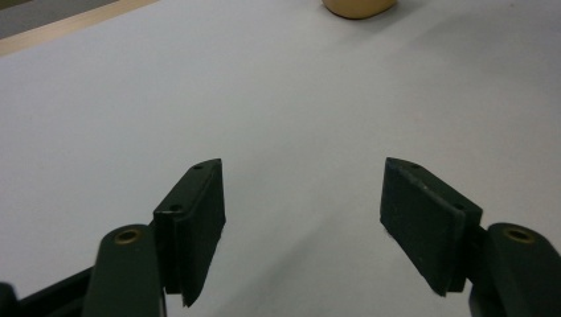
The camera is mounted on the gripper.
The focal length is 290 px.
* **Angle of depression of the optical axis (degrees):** 52 deg
